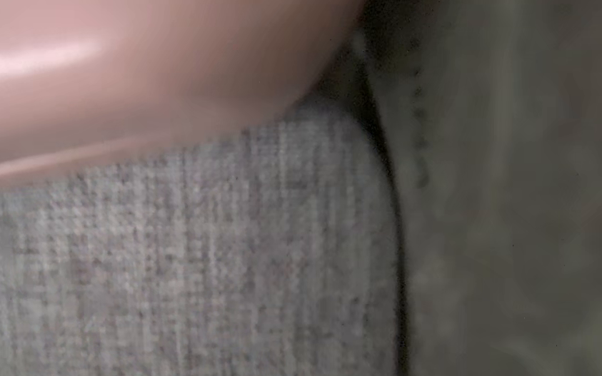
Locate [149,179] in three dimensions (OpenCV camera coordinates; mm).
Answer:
(-18, -1, 57)

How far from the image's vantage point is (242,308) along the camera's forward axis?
0.195ft

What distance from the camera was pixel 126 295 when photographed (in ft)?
0.188

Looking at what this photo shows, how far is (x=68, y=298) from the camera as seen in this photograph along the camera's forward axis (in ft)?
0.186

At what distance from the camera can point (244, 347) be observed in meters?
0.060

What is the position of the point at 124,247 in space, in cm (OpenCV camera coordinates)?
(-2.2, 0.7, 5.7)

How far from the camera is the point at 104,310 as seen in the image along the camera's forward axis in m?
0.057

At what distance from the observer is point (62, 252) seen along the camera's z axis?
0.056 meters

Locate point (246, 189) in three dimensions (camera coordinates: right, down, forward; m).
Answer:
(-0.007, 0.000, 0.059)

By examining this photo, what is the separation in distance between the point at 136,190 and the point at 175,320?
0.016m

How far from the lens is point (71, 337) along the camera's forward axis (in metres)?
0.057

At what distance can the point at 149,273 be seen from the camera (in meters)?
0.058

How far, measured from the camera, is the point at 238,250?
0.194 ft
